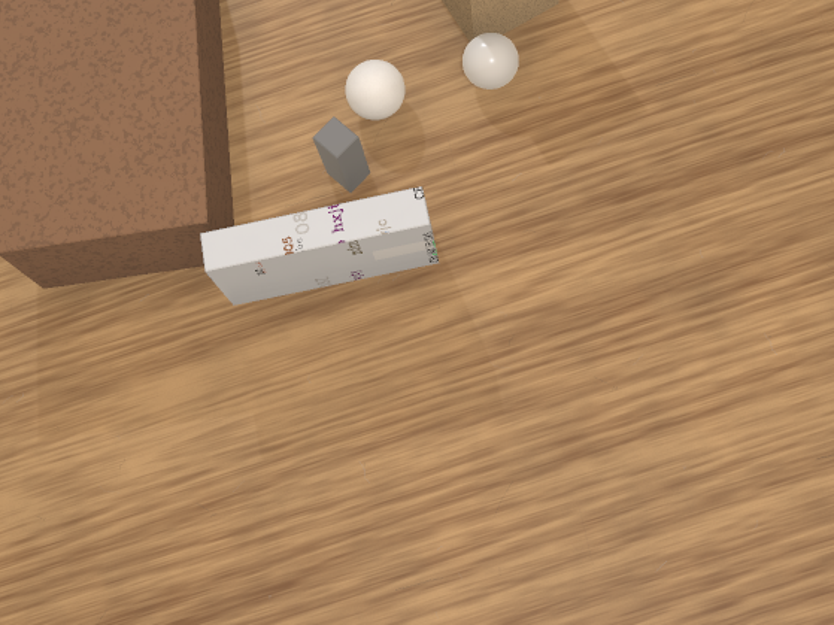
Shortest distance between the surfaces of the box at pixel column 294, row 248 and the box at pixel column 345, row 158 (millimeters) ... 38
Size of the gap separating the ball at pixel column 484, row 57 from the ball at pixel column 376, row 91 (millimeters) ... 43
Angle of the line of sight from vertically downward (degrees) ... 17
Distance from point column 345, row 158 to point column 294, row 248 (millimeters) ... 81
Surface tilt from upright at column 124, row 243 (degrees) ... 0
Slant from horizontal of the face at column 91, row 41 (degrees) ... 0
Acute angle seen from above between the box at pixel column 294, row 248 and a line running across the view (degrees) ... 11
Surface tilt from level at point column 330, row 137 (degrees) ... 1
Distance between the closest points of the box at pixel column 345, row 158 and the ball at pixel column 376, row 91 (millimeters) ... 24
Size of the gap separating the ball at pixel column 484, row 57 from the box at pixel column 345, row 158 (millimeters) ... 95
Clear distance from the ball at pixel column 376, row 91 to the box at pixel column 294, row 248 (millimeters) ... 83
